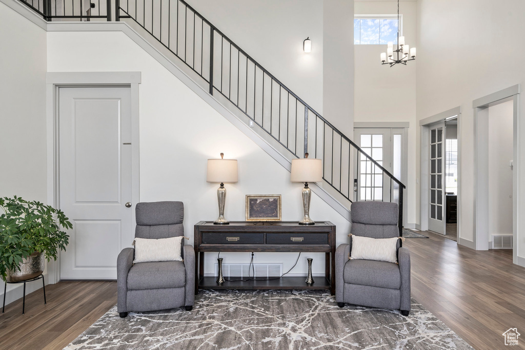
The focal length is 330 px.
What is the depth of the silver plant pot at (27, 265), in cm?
291.4
